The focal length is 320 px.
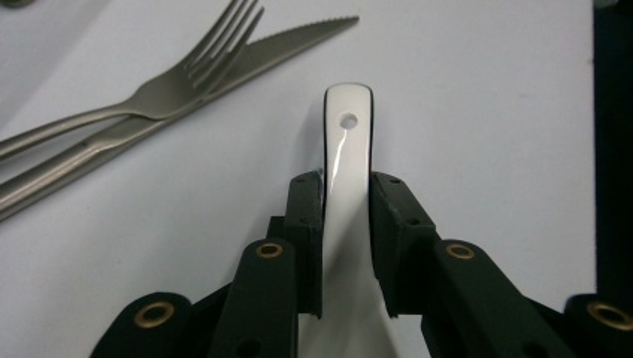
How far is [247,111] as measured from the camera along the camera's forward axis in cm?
13.2

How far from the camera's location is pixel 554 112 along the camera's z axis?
0.462 feet

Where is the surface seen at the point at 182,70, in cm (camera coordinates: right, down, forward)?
(-5.5, -4.5, 13.5)

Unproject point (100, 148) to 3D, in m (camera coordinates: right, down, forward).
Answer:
(-0.079, -0.011, 0.118)

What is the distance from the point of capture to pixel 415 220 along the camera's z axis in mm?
75

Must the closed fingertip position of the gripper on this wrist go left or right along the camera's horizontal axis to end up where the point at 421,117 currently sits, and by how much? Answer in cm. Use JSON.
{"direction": "right", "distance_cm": 3.4}

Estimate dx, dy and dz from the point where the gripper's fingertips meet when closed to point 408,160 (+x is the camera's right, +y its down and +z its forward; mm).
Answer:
(26, -14, 15)

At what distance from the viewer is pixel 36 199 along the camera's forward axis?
0.11 meters

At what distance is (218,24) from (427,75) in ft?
0.32

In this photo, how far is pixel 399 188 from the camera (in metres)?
0.09

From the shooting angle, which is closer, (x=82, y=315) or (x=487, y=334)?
(x=487, y=334)

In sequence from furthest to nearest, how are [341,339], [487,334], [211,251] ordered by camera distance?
[211,251] → [341,339] → [487,334]

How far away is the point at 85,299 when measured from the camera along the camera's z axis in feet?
0.34

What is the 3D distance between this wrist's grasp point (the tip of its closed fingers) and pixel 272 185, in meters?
0.03

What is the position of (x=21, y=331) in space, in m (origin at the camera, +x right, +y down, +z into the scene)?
(-0.089, 0.047, 0.098)

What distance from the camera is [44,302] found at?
0.332ft

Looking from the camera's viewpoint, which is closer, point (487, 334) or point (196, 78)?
point (487, 334)

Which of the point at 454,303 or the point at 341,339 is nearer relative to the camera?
the point at 454,303

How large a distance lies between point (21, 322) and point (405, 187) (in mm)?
123

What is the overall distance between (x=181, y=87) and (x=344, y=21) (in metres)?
0.08

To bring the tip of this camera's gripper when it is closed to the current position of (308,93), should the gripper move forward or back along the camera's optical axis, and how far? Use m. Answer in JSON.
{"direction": "forward", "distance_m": 0.025}

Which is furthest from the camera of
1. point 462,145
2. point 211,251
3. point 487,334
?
point 462,145

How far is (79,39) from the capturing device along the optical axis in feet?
0.47

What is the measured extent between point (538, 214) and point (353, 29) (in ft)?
0.37

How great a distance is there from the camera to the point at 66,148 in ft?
0.40

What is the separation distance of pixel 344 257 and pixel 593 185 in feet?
0.37

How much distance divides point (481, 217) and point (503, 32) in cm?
10.0
